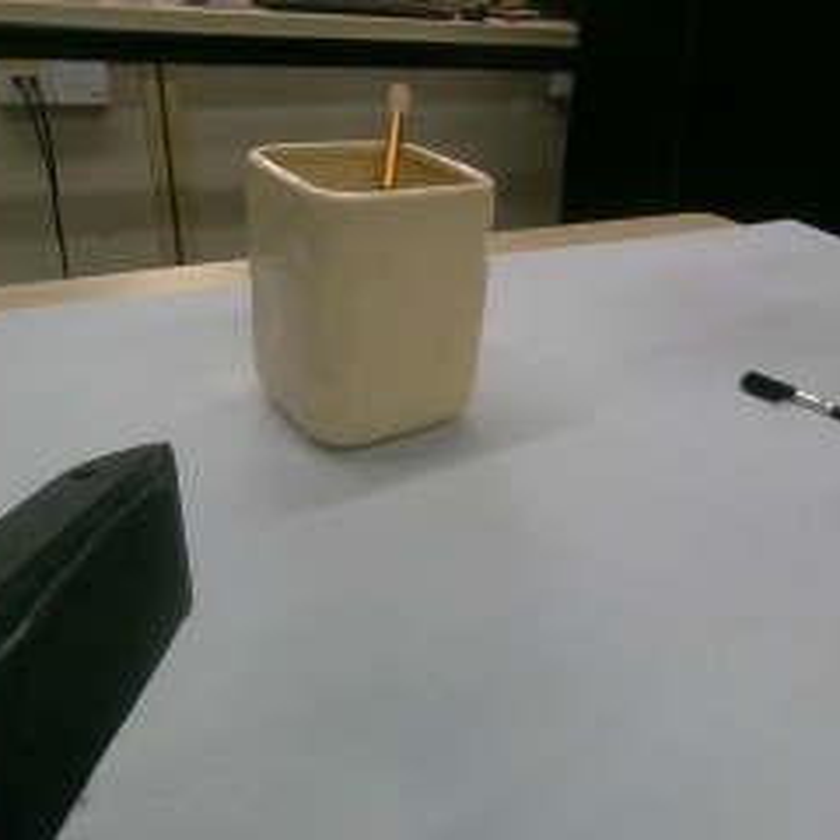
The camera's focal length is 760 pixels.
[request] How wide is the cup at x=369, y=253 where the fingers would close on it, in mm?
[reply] 96 mm
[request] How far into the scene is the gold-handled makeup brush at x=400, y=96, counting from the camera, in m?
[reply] 0.340 m
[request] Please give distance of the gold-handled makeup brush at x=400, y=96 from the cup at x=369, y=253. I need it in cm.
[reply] 10.7 cm
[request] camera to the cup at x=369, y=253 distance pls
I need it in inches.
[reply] 10.8 in
